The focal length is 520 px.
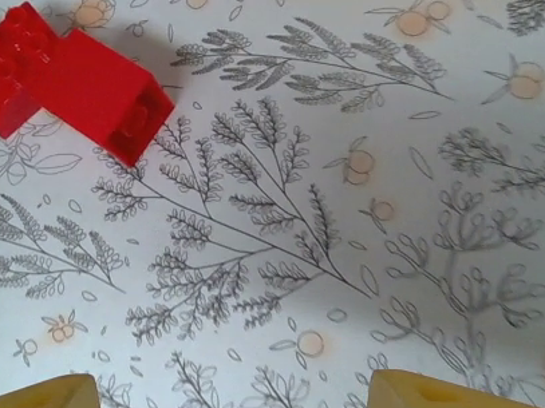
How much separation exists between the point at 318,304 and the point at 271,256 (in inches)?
0.96

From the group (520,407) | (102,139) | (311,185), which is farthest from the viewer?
(311,185)

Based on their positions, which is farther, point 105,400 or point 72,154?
point 72,154

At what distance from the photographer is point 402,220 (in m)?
0.20

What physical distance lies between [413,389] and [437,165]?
129 millimetres

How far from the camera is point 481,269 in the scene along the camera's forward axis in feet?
0.62

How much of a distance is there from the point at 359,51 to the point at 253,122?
0.05m

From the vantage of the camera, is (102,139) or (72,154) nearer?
(102,139)

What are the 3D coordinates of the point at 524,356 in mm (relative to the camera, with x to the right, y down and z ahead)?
(84, 51, 183)

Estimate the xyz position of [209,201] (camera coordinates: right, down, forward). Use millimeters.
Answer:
(-25, -1, 203)

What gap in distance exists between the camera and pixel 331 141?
0.20 metres

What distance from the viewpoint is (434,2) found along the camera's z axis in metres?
0.21

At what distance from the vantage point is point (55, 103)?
182 millimetres

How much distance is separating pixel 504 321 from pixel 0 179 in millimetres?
202

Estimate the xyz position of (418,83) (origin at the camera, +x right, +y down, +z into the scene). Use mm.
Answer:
(56, -46, 205)

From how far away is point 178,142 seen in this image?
0.685 feet

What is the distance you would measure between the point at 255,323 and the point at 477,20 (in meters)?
0.14

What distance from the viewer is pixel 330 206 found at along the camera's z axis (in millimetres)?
198

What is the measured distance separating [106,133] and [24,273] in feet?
0.24

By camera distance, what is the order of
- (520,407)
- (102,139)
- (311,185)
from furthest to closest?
(311,185) > (102,139) > (520,407)

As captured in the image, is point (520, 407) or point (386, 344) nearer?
point (520, 407)

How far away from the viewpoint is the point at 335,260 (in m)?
0.19

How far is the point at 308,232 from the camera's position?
197 millimetres
